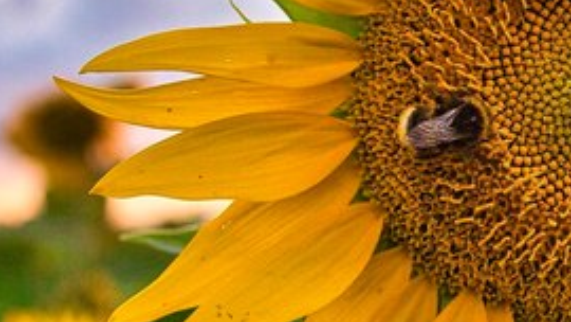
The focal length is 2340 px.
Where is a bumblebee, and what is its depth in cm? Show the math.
Pixel: (440, 126)
Edges: (398, 134), (485, 119)
Size in the image = sqrt((485 - 398)^2 + (134 - 119)^2) = 88 px
Actual size ≈ 1.6 cm
Distance = focal length * actual size / size in the image = 2340 * 1.6 / 88 = 42.5 cm
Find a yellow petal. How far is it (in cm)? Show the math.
Pixel: (201, 100)
Edges: (68, 96), (345, 98)
Size in the image = sqrt((345 - 68)^2 + (98 - 96)^2) = 277 px
Actual size ≈ 5.1 cm
Distance = focal length * actual size / size in the image = 2340 * 5.1 / 277 = 43.1 cm
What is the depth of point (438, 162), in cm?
44.5
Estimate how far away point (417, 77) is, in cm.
44.2
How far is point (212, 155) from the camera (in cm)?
43.4
